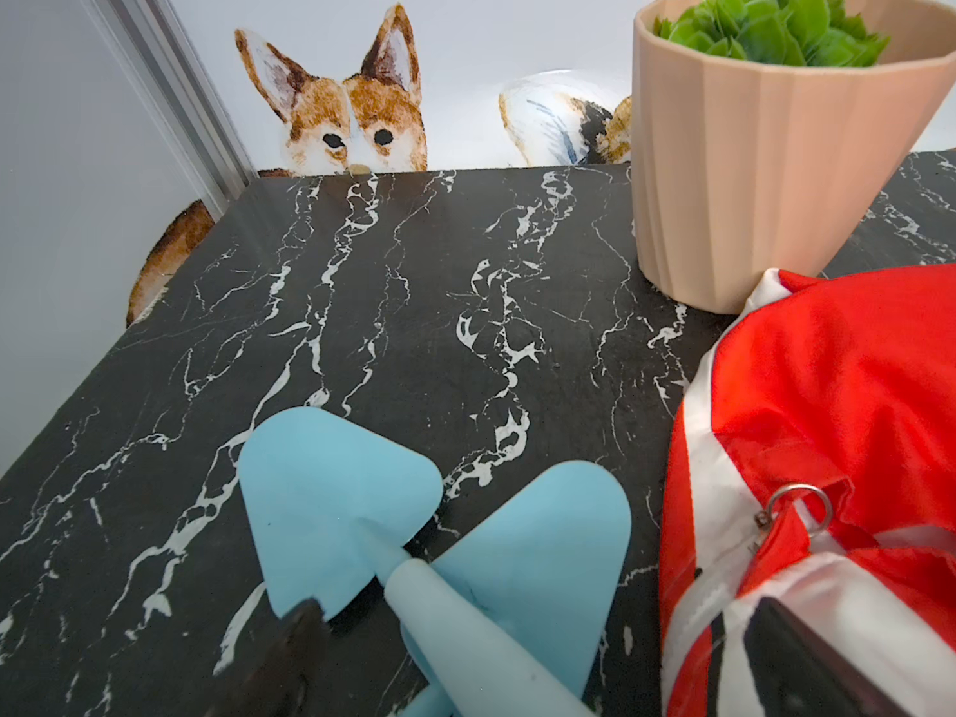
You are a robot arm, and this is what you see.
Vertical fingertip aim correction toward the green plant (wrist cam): up
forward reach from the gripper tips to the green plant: 5.7 in
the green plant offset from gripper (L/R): 4.0 in to the right
